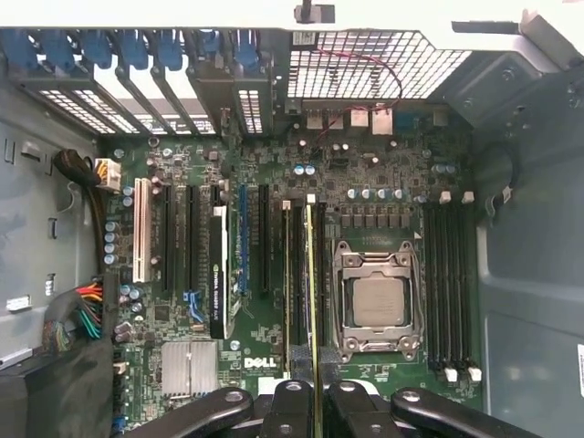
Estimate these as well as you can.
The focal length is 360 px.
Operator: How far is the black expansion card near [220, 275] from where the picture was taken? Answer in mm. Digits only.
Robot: 240
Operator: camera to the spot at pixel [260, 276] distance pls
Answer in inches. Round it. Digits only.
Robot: 12
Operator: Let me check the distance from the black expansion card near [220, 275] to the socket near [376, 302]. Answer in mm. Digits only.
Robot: 139
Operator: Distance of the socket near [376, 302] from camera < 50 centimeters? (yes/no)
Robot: yes
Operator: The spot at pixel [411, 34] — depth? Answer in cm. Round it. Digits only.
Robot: 20
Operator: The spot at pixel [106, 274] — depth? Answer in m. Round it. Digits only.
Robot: 0.29
